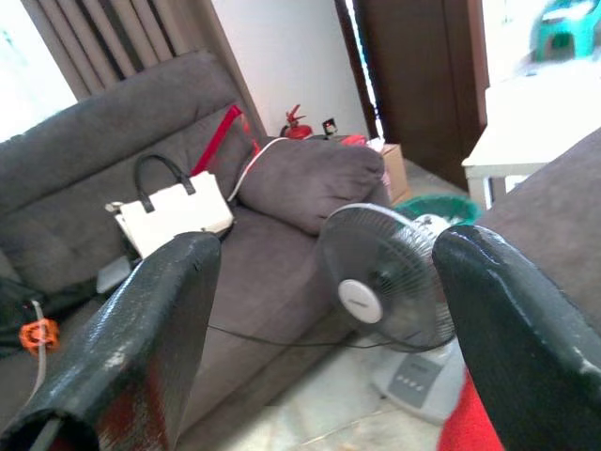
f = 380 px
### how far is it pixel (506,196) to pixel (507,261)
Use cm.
Roughly 61 centimetres in a straight line.

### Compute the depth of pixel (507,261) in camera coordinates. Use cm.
8 centimetres from the camera.

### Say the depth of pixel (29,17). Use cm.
It's 121 centimetres away.

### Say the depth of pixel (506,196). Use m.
Pixel (506,196) sits about 0.61 metres away.

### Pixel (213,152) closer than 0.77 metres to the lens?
No.

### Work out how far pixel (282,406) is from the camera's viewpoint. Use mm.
Pixel (282,406) sits about 1054 millimetres away.

